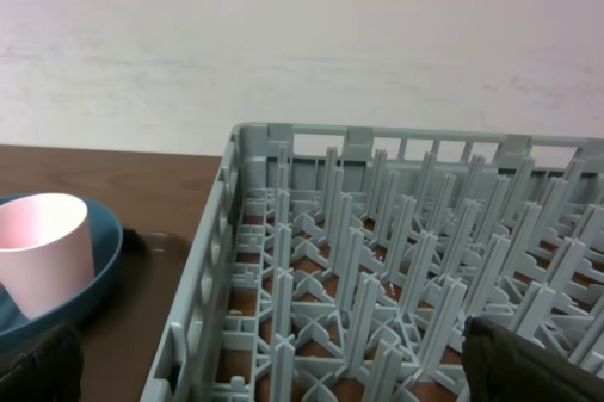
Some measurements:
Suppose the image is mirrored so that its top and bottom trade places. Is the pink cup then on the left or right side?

Left

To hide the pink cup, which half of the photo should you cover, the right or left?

Left

